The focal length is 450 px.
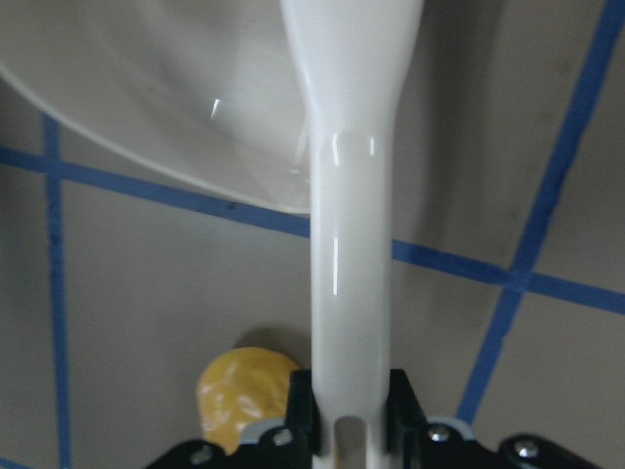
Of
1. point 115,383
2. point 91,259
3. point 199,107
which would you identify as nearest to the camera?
point 199,107

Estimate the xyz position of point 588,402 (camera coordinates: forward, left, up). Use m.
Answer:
(0.221, -0.133, -0.084)

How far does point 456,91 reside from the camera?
0.186 m

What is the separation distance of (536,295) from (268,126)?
14.6 cm

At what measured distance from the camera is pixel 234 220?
0.226m

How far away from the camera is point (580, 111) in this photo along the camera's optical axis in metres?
0.180

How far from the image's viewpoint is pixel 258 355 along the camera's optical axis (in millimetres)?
231

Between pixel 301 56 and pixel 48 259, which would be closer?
pixel 301 56

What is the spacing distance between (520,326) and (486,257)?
40 millimetres

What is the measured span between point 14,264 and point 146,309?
0.086 metres

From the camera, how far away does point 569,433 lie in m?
0.228

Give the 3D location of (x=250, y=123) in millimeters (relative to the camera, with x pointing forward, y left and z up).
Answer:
(206, 31, 49)

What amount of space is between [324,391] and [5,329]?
0.822 ft

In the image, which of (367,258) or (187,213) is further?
(187,213)

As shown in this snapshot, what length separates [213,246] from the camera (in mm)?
234

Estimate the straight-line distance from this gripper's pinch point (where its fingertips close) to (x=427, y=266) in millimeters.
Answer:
80

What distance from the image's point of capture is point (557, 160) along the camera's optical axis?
0.187m

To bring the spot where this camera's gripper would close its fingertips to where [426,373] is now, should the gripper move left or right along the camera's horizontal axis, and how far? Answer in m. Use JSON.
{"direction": "right", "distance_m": 0.045}

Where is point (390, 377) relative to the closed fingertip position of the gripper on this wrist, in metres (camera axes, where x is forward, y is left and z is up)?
(-0.007, -0.014, 0.011)

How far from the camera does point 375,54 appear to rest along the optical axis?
4.93 inches

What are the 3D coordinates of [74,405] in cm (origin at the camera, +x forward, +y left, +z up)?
(29.4, 15.9, -11.3)

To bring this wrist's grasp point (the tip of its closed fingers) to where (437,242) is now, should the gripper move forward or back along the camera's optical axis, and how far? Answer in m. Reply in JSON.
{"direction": "forward", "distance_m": 0.050}

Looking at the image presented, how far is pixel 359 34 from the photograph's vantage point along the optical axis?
12.4 centimetres

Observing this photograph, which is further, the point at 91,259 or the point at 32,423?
the point at 32,423

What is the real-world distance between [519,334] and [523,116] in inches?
4.03

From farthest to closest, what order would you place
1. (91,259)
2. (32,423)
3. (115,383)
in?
1. (32,423)
2. (115,383)
3. (91,259)

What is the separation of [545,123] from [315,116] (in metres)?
0.108
